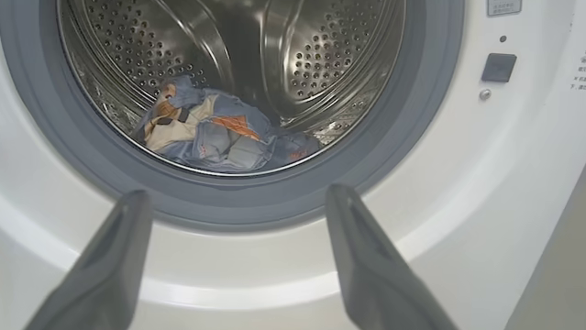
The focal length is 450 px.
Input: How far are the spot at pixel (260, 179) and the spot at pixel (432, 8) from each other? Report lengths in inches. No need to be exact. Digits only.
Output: 8
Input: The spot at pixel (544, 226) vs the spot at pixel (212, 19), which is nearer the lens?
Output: spot at pixel (544, 226)
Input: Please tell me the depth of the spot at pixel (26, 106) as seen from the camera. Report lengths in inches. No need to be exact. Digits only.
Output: 13
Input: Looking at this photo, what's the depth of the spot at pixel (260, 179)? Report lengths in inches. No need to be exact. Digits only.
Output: 17
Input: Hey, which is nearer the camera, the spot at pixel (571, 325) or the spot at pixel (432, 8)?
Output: spot at pixel (432, 8)
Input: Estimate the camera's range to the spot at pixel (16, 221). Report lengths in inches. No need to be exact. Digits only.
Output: 14
